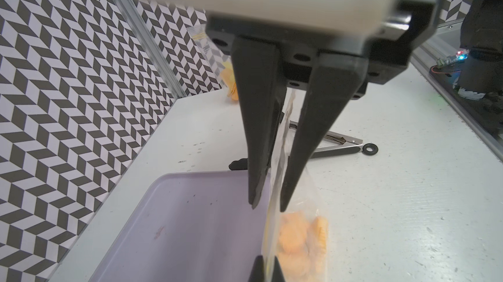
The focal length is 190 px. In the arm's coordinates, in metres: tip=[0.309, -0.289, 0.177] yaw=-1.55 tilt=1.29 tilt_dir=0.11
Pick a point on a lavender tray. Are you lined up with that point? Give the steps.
Lavender tray: at (174, 234)
Spot straight below the gripper: below the image
Gap right in the image ≈ -0.192 m
Gap up in the image ≈ 0.103 m
Image right, in the arm's axes = (cos(yaw), sin(yaw)) = (cos(-1.55), sin(-1.55)) = (0.021, -1.000)
Image up, in the arm's axes = (-sin(yaw), cos(yaw)) = (1.000, 0.021)
Move = gap right × image right + gap up × image up = -0.192 × (0.021, -1.000) + 0.103 × (1.000, 0.021) = (0.099, 0.194) m
Goal = tip + move = (0.309, -0.289) + (0.099, 0.194) = (0.408, -0.095) m
Length of the move = √(0.099² + 0.194²) = 0.218 m
Lined up (within 0.02 m)? 0.218 ≥ 0.02, so no
